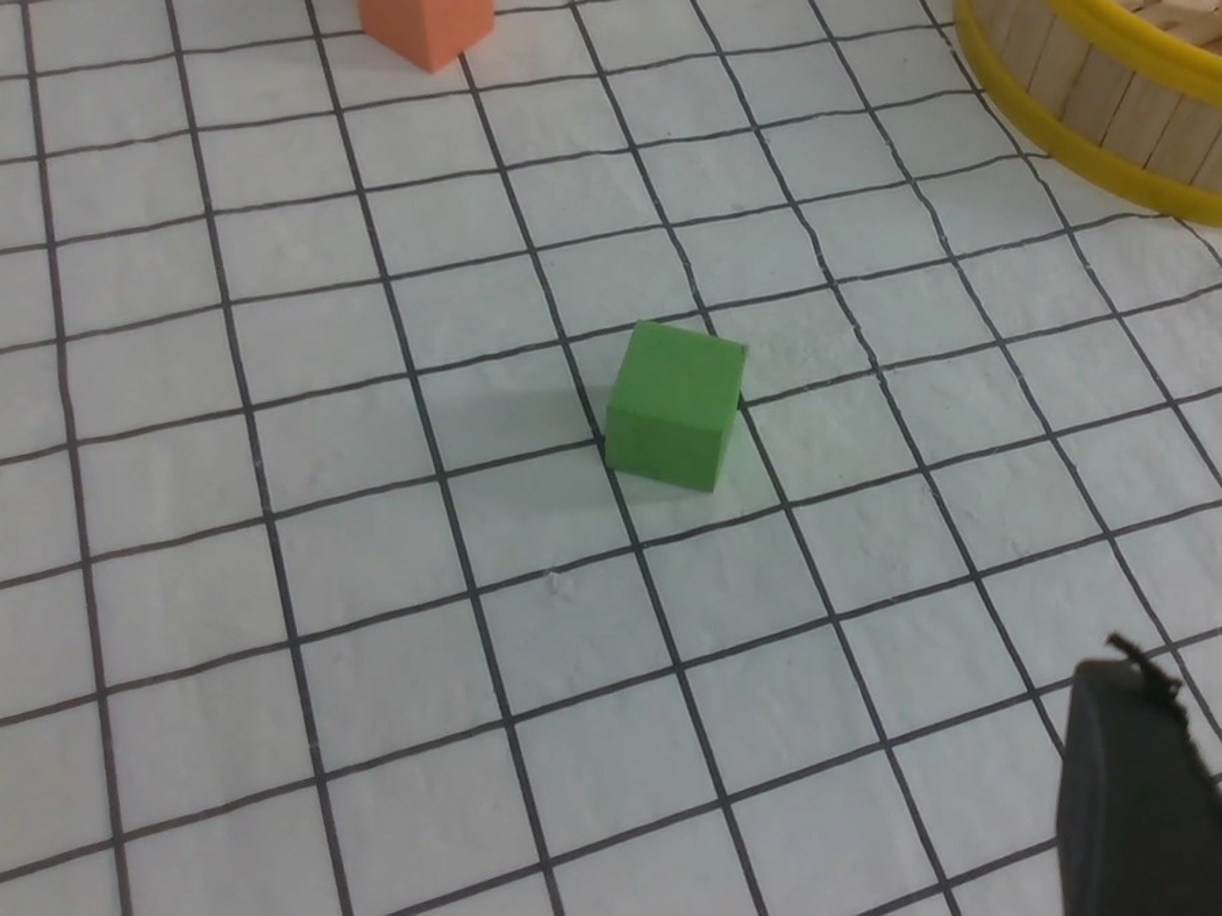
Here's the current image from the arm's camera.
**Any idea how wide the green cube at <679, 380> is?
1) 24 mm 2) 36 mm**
2) 36 mm

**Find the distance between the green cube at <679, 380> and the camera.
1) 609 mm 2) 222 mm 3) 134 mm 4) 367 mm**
4) 367 mm

